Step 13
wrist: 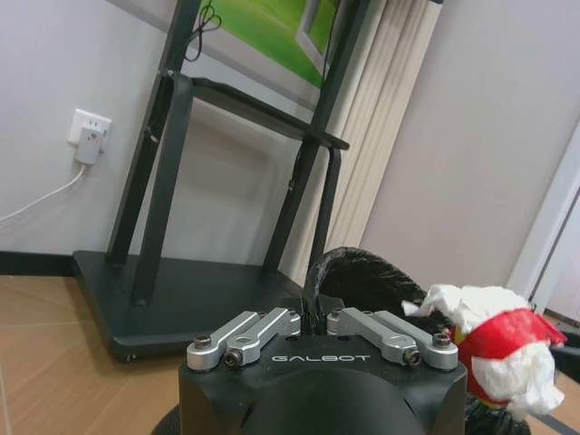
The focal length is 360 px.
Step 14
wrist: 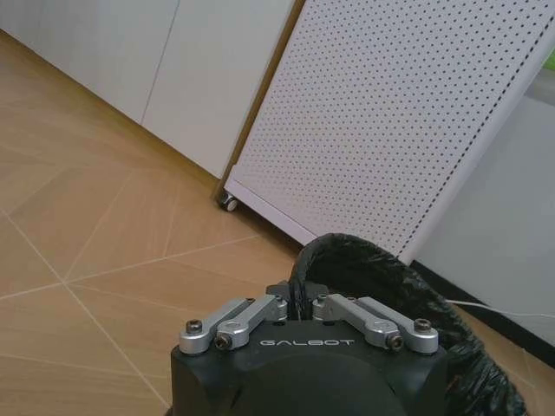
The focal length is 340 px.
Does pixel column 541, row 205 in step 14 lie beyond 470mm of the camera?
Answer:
yes
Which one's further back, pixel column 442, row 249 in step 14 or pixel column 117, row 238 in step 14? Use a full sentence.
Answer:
In terms of distance to the camera, between pixel column 442, row 249 in step 14 and pixel column 117, row 238 in step 14 the larger belongs to pixel column 442, row 249 in step 14.
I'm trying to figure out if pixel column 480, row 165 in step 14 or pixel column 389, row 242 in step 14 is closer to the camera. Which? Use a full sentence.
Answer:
Between pixel column 480, row 165 in step 14 and pixel column 389, row 242 in step 14, the lens is nearest to pixel column 389, row 242 in step 14.
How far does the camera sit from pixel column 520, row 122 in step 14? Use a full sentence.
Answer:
Pixel column 520, row 122 in step 14 lies at roughly 1058mm from the camera.
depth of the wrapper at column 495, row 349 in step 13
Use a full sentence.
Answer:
Measured from the camera, the wrapper at column 495, row 349 in step 13 is 242mm away.
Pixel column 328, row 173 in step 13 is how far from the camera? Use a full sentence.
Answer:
The distance from the camera to pixel column 328, row 173 in step 13 comes out to 1108mm.
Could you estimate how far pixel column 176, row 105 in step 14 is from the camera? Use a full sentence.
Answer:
The distance from the camera to pixel column 176, row 105 in step 14 comes out to 1107mm.
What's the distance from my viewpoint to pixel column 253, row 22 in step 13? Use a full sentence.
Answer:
The camera sees pixel column 253, row 22 in step 13 at a depth of 1068mm.
